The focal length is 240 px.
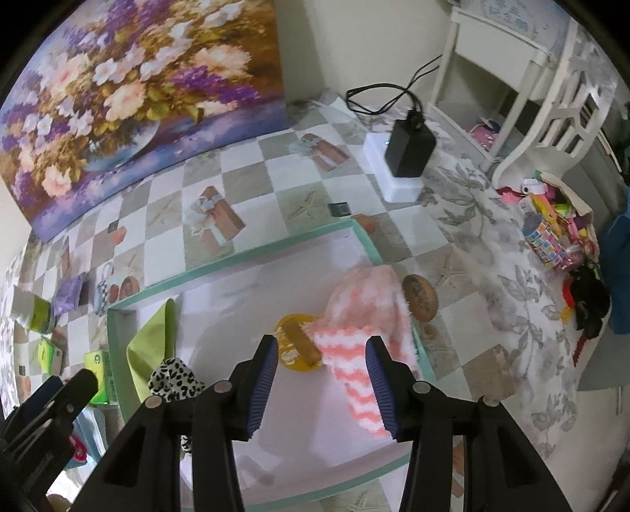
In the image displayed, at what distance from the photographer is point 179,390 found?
0.151 m

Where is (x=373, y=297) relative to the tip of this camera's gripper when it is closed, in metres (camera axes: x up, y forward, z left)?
(0.021, 0.061, -0.042)

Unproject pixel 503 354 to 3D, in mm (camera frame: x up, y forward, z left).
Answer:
(-90, 211, -215)

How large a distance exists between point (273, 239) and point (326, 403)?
0.177 m

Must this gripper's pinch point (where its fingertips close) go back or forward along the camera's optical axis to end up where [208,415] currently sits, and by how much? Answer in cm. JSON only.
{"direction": "back", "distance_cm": 6.9}

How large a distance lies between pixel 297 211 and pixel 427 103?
1.512 feet

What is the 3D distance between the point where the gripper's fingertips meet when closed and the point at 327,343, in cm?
4.5

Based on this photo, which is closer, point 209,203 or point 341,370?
point 341,370

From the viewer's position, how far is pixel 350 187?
29.4 centimetres

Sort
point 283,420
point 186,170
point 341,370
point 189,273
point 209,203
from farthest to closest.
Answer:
point 186,170, point 209,203, point 189,273, point 283,420, point 341,370

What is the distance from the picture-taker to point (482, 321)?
0.227 meters

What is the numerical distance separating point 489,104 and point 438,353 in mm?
764

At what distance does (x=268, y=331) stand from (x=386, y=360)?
148mm

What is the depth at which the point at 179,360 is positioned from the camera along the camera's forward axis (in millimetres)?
166

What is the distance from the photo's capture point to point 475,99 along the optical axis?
438 mm

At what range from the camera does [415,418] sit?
0.064 meters

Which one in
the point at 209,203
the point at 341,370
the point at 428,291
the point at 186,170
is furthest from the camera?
the point at 186,170

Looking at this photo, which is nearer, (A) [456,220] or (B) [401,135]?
(B) [401,135]

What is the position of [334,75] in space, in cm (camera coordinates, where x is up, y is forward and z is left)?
(39.7, 35.0, -3.0)

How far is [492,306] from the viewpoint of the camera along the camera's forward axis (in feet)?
0.788

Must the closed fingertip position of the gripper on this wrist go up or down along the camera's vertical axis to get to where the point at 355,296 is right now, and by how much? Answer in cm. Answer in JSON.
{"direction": "up", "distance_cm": 2.1}

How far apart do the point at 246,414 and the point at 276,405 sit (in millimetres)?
148

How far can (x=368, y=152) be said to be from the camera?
0.313 metres

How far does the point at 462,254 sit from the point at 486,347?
0.118 m

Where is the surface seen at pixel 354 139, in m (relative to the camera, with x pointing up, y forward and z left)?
(0.218, 0.335, -0.055)

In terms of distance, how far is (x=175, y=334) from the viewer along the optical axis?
21.4 centimetres

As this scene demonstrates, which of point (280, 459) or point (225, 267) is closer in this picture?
point (280, 459)
